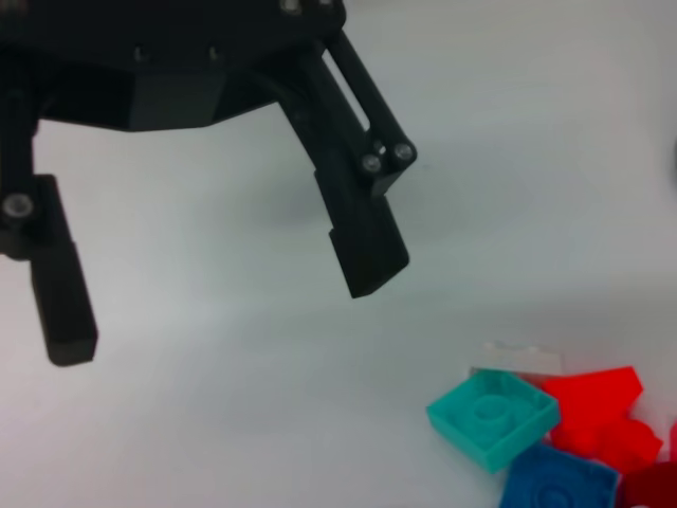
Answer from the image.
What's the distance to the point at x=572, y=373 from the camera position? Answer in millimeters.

242

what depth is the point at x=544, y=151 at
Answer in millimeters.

324

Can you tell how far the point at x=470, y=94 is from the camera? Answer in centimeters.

36.0

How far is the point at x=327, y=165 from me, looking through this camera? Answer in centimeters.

14.2

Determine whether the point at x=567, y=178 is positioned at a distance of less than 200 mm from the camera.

No

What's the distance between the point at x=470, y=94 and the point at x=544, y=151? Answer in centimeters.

6.0

